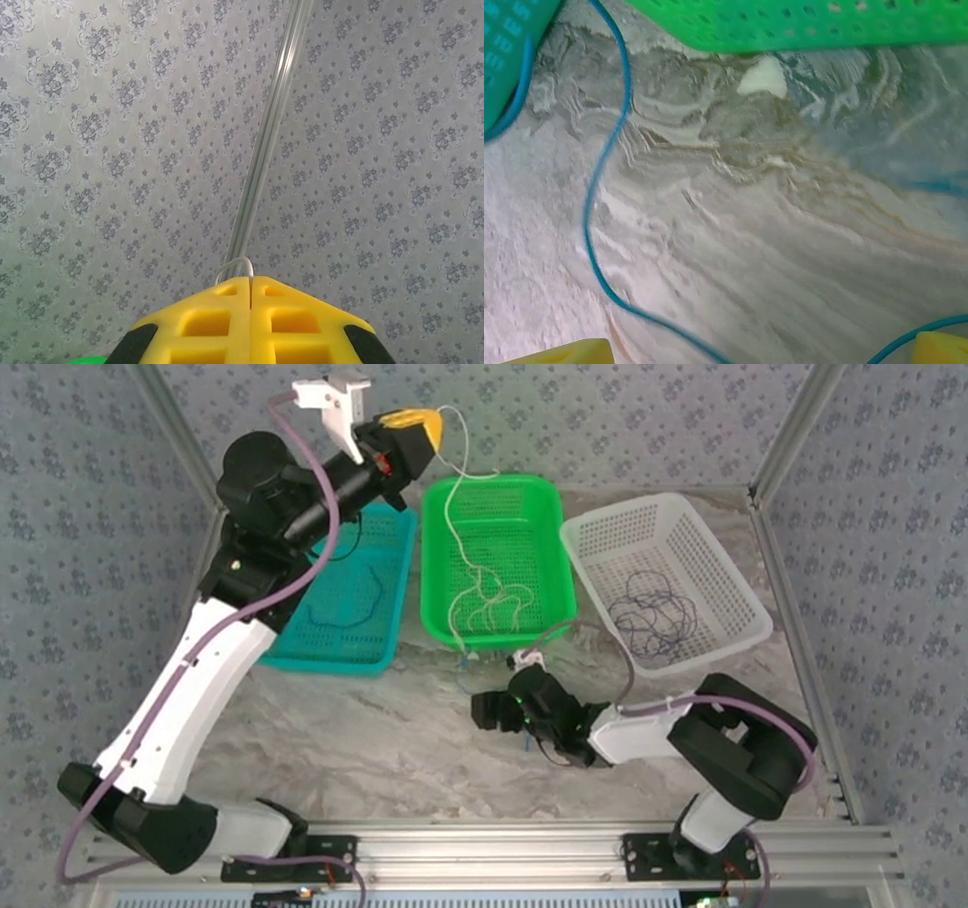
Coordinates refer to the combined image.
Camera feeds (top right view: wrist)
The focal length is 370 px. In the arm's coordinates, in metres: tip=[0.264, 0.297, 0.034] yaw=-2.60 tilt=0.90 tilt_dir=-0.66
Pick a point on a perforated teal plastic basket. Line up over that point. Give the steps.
Perforated teal plastic basket: at (490, 39)
Spot straight below the gripper: (790, 354)
Offset right in the image ≈ -0.141 m
Offset up in the image ≈ 0.154 m
Image right, in the arm's axes = (cos(yaw), sin(yaw)) = (cos(-2.60), sin(-2.60)) = (-0.857, -0.516)
Image up, in the arm's axes = (-sin(yaw), cos(yaw)) = (0.516, -0.857)
Move = offset right * image right + offset up * image up = -0.141 * (-0.857, -0.516) + 0.154 * (0.516, -0.857) = (0.200, -0.059) m
Target = tip + move = (0.264, 0.297) + (0.200, -0.059) = (0.464, 0.238) m
Distance to move = sqrt(0.200^2 + (-0.059)^2) = 0.209 m
Lined up to begin with (within 0.02 m)? 0.209 >= 0.02, so no
